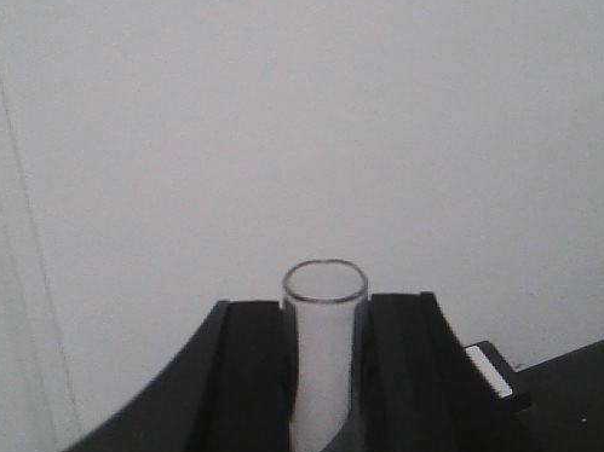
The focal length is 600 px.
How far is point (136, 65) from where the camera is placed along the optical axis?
67.0 cm

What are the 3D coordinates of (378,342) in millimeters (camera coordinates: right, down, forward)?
(13, 20, 101)

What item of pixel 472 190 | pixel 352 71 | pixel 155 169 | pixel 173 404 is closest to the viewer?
pixel 173 404

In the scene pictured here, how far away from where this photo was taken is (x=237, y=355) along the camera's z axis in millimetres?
103

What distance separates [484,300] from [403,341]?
84.0cm

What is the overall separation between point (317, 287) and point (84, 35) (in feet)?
2.04

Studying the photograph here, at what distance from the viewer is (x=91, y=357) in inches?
27.40

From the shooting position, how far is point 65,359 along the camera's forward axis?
2.250 ft

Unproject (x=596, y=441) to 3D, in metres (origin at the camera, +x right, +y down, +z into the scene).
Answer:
(0.358, 0.263, 0.738)

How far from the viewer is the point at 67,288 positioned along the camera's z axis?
67.5 cm

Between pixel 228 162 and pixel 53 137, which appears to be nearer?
pixel 53 137

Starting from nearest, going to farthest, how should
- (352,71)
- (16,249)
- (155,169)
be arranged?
(16,249) < (155,169) < (352,71)

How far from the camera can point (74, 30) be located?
64.2cm

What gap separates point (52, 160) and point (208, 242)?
19.5cm

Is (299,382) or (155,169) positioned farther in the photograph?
(155,169)

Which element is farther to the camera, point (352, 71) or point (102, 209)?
point (352, 71)

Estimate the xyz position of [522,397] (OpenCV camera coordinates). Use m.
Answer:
(0.301, 0.233, 0.824)

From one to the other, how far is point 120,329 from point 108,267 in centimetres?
7.4

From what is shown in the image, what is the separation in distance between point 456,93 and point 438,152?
0.09 metres

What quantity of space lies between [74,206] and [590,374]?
759 mm

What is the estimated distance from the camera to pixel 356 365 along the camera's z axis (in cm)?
11.0

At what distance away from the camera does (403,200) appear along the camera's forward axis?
0.82 metres

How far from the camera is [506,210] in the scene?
2.921 feet
